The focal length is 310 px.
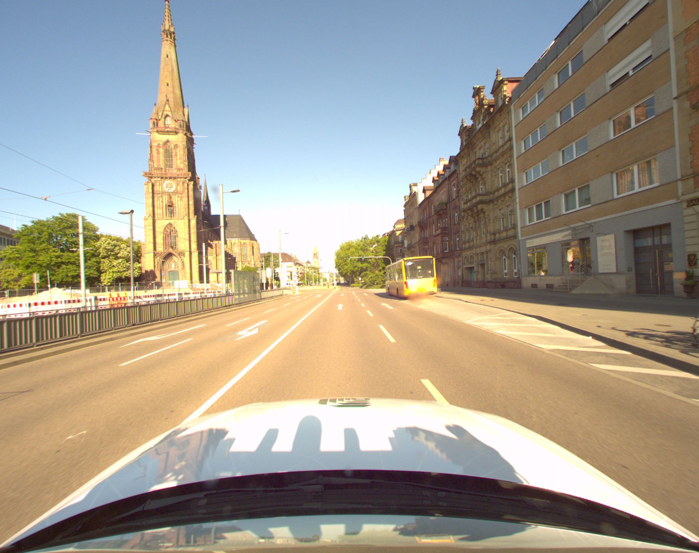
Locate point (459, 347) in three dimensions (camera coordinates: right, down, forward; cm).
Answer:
(246, 157, 715)

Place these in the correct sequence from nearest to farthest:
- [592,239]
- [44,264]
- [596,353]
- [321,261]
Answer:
[596,353] < [592,239] < [321,261] < [44,264]

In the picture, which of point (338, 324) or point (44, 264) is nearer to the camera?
point (338, 324)

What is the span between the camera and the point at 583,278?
2079 cm

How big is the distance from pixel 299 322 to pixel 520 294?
1649 centimetres

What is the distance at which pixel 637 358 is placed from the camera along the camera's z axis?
18.7ft

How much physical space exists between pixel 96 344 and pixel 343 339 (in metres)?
7.87

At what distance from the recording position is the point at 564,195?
76.0 feet

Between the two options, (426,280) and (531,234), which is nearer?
(426,280)

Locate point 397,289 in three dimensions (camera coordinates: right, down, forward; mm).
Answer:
(4151, 1115, 27891)

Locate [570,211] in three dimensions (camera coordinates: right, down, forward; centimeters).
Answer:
(1545, -451, 2258)

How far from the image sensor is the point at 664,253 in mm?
16720

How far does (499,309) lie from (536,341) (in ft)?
21.6

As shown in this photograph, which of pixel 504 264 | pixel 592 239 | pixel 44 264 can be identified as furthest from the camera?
pixel 44 264

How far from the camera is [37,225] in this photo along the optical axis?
200 ft

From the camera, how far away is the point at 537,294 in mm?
20730

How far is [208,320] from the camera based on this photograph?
15.8 meters

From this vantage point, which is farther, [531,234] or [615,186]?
[531,234]

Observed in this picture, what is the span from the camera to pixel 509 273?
30884 millimetres

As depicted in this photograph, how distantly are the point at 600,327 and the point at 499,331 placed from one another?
225 cm

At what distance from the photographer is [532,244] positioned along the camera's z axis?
88.7ft

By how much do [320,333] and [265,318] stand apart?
5913 mm

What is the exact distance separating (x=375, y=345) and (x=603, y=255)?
1948 centimetres
